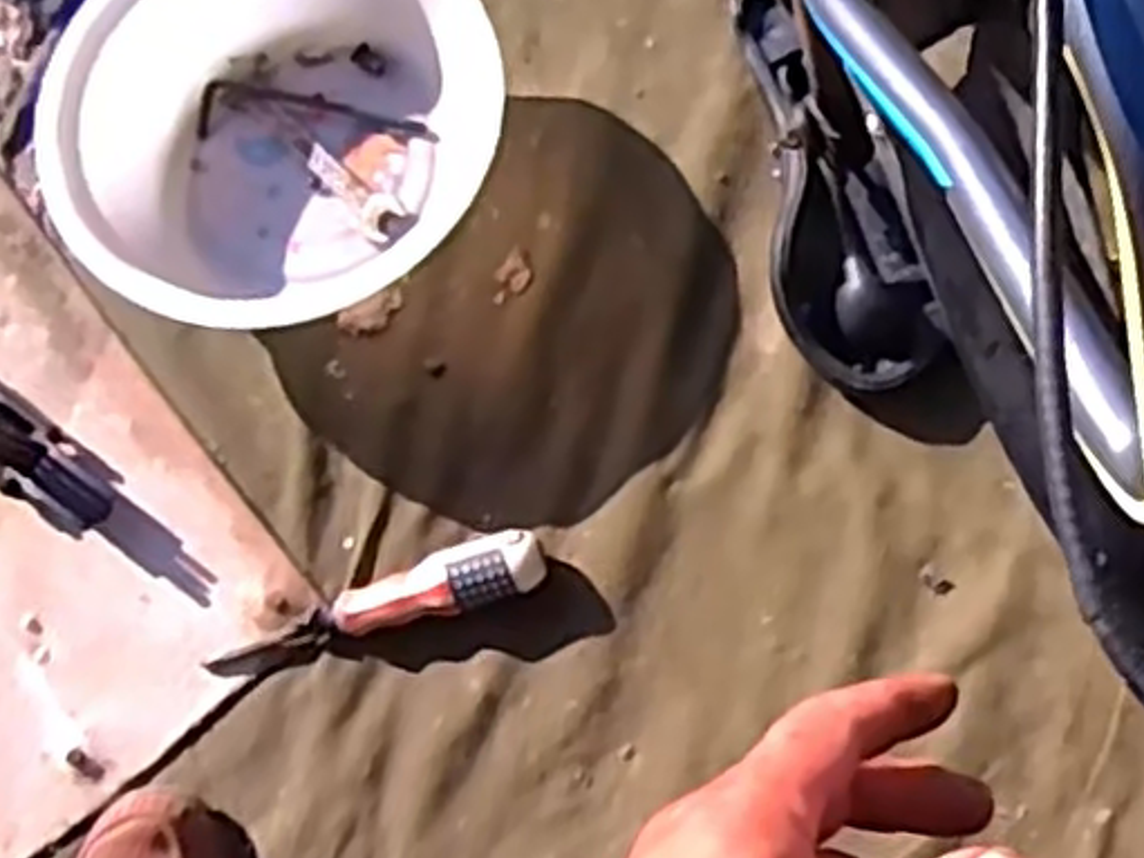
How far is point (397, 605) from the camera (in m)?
0.724
